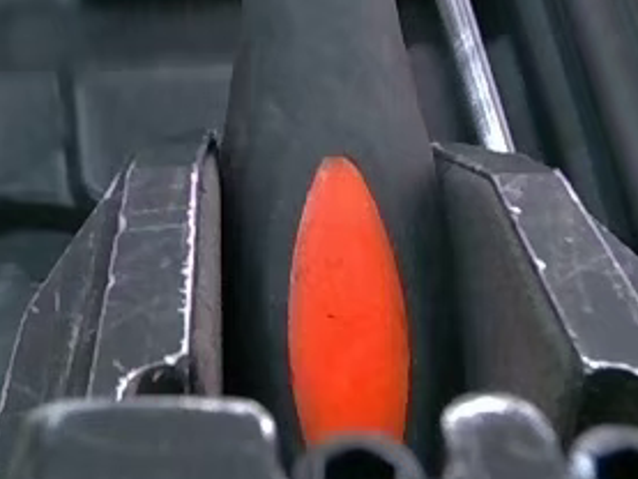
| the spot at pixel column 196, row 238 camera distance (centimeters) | 7.3 |
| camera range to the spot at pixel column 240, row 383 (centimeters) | 7.9 |
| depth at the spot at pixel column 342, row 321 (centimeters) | 8.0 |
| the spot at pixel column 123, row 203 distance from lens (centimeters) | 7.6 |
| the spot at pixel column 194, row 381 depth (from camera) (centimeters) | 6.1 |
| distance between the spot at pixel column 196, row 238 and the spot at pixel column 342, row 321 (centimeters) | 1.6 |
